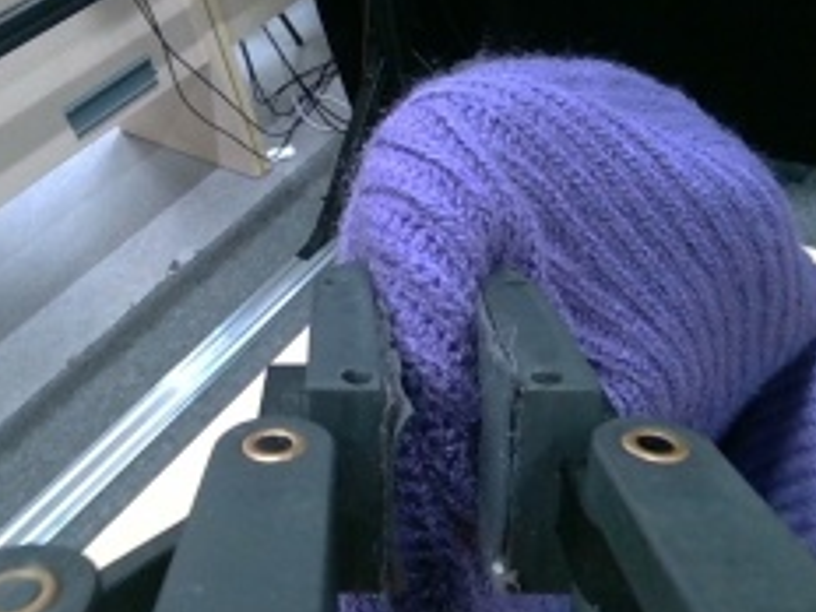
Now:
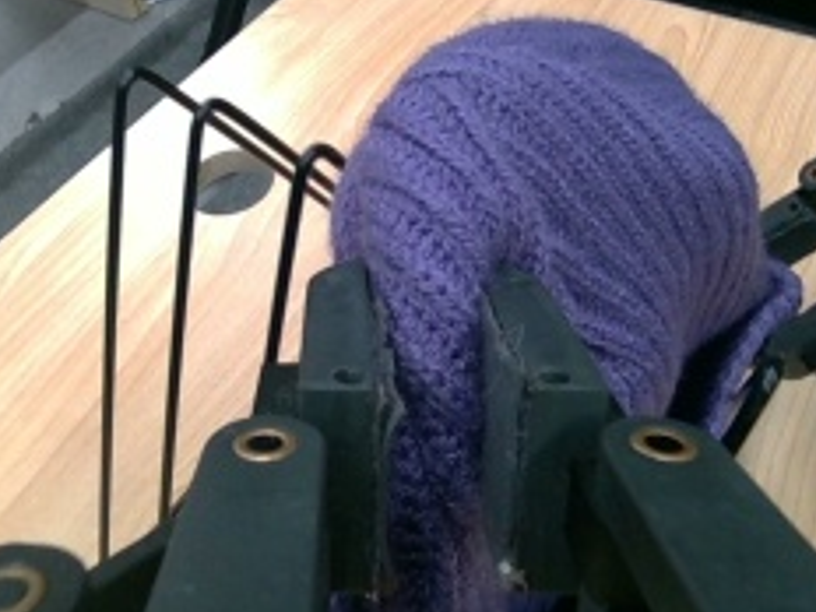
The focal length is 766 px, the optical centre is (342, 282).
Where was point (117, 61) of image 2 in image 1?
[245, 214]
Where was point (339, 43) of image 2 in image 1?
hidden
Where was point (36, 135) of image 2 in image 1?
[177, 280]
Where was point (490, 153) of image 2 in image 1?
moved
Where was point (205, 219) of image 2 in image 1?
hidden
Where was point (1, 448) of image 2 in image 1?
hidden
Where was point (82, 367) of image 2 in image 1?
hidden
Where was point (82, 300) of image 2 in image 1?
hidden
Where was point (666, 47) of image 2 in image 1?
hidden
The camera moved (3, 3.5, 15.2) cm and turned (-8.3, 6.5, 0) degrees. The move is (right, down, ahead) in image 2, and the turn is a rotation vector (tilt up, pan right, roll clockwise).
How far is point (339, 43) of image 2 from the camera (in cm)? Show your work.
Match in image 1: hidden, so can't triangulate
Depth by eye ≈ 47.6 cm
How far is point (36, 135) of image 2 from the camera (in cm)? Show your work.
Match in image 1: (177, 280)
Lens distortion: small
Corrected for the turn = (177, 280) rotated by (8.3, -6.5, 0) degrees = (81, 166)
Disparity in x = 81 - 36 = 45 px
Pixels from centre = 81 - 342 = -261 px
Depth = (focal length · move right - pixels from centre · move ahead) / disparity = (766 · 3 - (-261) · 15.2) / 45 = (2298 - (-3967.2)) / 45 = 6265.2 / 45 = 139.2 cm
